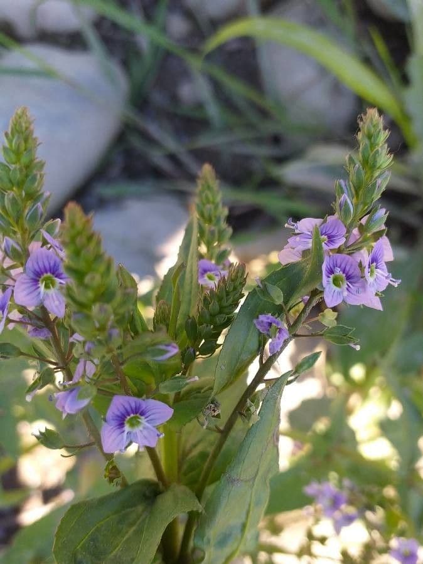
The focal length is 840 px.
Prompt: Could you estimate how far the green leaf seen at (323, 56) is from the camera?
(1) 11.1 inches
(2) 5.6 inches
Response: 1

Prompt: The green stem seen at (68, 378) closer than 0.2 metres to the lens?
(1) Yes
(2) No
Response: 1

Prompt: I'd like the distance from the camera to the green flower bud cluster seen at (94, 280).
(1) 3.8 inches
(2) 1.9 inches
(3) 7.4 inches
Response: 1

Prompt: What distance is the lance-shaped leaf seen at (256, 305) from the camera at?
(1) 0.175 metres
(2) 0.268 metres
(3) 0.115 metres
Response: 3

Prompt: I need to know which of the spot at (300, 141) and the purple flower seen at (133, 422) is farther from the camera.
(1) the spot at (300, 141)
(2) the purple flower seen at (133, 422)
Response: 1

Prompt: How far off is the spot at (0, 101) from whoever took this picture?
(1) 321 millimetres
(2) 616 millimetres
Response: 1

